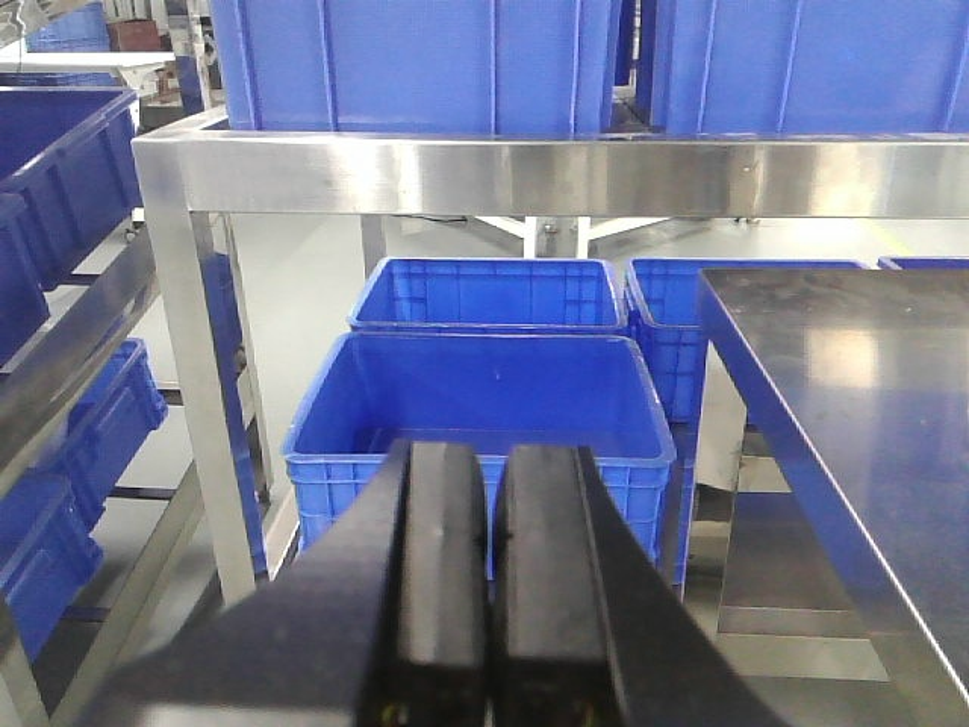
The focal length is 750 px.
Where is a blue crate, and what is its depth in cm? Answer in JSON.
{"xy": [421, 296], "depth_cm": 128.1}
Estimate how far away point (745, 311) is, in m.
0.585
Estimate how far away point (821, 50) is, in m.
0.592
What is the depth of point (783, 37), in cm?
59.7
